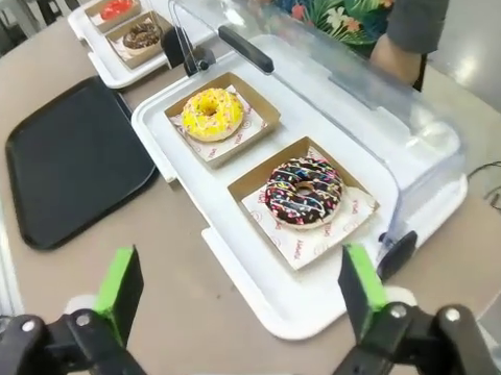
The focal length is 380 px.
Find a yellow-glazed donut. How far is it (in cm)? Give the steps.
Location: (212, 115)
Edges: (182, 115), (243, 115)
Apparent size = 243 - 182 = 61 px
True size ≈ 9.3 cm
Depth = focal length × true size / apparent size = 380 × 9.3 / 61 = 57.9 cm
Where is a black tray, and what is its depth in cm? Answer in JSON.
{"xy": [80, 161], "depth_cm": 61.5}
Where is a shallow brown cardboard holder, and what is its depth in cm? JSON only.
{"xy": [249, 94], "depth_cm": 57.6}
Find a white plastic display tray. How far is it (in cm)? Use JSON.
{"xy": [293, 302], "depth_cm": 38.1}
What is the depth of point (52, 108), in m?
0.736
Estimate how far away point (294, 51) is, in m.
0.384
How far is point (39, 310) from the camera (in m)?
0.449
